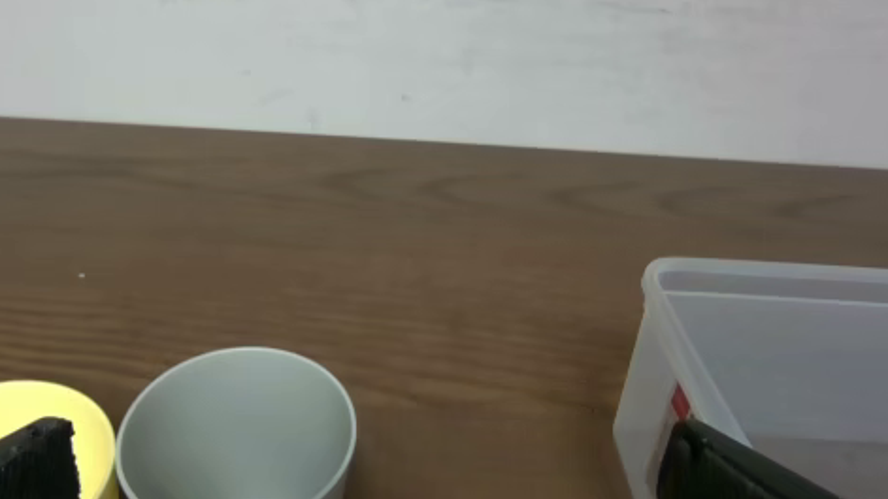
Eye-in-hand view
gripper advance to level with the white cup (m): 0.120
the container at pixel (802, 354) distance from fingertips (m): 0.291
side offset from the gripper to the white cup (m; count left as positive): 0.053
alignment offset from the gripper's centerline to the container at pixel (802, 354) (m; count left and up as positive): (-0.210, -0.107)
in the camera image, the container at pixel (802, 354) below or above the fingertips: above
